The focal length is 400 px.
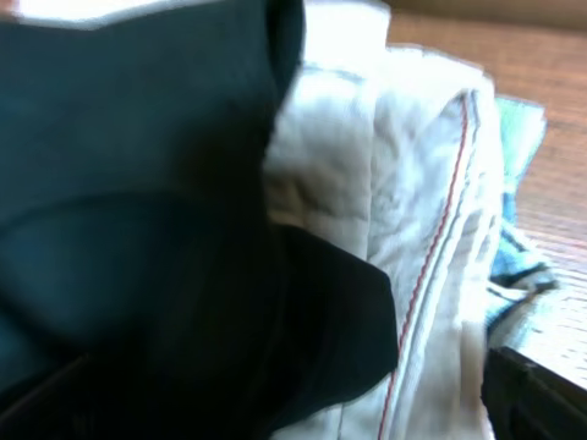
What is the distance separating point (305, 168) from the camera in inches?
4.65

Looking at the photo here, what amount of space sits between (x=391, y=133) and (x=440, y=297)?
5.0 centimetres

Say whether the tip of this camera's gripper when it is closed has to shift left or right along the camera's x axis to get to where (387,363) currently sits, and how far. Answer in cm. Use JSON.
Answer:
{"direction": "right", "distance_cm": 2.5}

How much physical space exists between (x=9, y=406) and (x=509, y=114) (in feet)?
0.563

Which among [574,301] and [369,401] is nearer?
[369,401]

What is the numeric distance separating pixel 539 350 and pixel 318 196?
0.450 feet

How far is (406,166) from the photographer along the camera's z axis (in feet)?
0.388

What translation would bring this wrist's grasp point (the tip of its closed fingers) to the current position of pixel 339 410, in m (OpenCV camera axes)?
(0.012, 0.021, 0.019)

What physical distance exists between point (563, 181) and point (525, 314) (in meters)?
0.103

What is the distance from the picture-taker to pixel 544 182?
0.187 metres

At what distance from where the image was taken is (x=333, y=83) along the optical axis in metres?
0.112

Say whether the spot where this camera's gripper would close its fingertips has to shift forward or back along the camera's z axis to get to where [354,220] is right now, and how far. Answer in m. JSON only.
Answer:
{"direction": "forward", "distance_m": 0.021}

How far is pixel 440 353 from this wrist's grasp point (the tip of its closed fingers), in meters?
0.044

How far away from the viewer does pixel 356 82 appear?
0.111 m

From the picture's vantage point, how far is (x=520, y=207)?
188 mm

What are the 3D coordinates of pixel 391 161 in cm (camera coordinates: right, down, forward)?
(2.9, -1.7, 11.7)

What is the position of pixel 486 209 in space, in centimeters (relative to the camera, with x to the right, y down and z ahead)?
(5.9, -0.3, 11.9)

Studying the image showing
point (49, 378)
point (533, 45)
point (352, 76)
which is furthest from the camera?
point (533, 45)

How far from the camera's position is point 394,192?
11.8 centimetres

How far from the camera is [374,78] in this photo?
0.363ft

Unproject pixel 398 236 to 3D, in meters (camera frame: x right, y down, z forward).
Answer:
(0.031, 0.005, 0.118)

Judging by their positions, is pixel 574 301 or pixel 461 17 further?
pixel 461 17

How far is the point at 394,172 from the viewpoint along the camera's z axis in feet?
0.385

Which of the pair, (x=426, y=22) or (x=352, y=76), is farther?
(x=426, y=22)

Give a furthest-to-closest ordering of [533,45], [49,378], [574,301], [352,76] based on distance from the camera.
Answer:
[533,45], [574,301], [352,76], [49,378]

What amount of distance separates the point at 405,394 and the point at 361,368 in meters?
0.016
